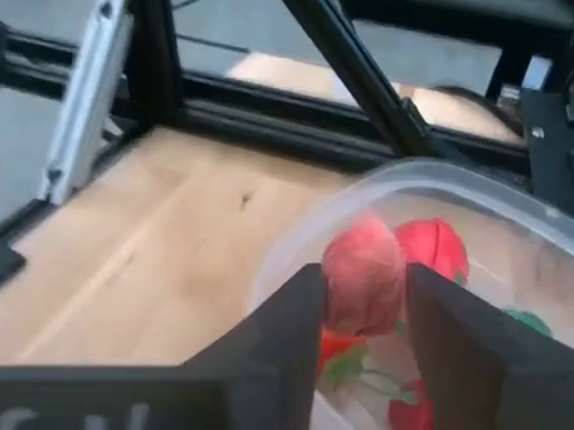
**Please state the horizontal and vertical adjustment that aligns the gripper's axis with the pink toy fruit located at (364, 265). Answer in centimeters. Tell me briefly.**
About 0.2 centimeters left and 0.6 centimeters up.

